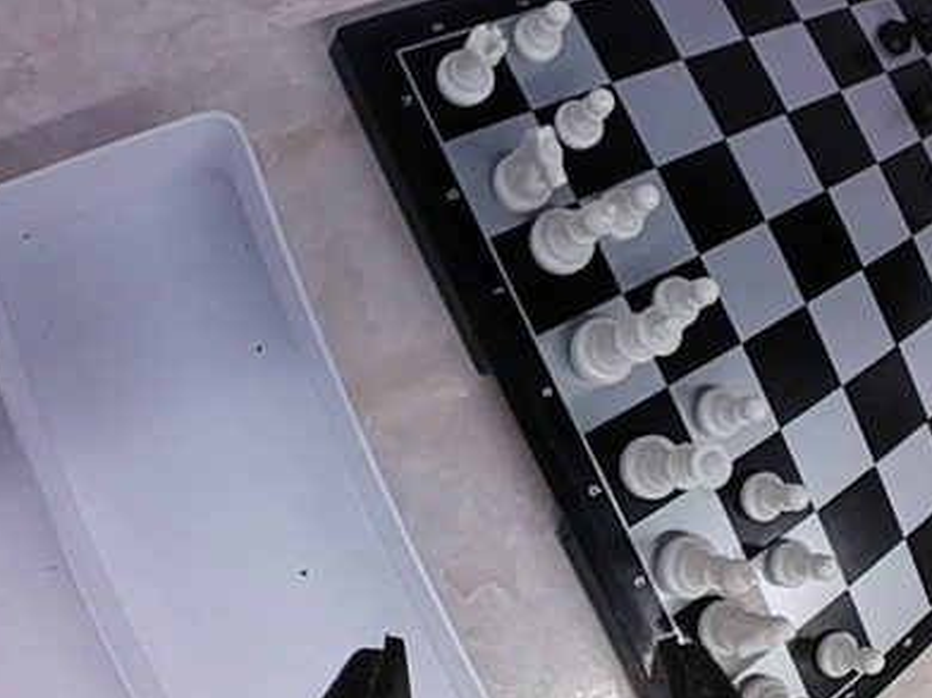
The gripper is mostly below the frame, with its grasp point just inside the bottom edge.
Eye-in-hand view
| the white rectangular partitioned tray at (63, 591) side-to-side offset from the jaws | Left 12.5 centimeters. |
| jaw tips to the white rectangular partitioned tray forward along the gripper's axis | 7.5 centimeters. |
| the black-and-white checkered chessboard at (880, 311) horizontal side vs hand | Right. |
| the black-and-white checkered chessboard axial distance ahead of gripper | 19.0 centimeters. |
